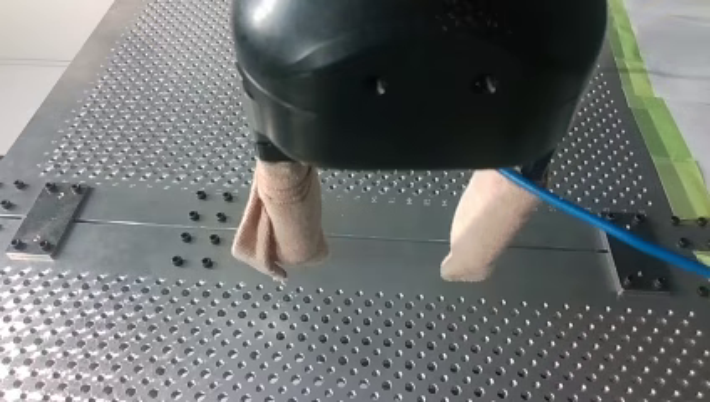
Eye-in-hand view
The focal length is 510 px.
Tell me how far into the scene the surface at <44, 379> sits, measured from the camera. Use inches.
18 inches
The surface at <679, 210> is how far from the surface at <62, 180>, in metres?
0.71 metres
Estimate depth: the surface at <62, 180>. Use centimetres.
59 centimetres
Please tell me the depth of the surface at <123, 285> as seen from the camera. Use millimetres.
505 millimetres
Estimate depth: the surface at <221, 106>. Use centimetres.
68 centimetres
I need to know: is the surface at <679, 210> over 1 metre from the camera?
no
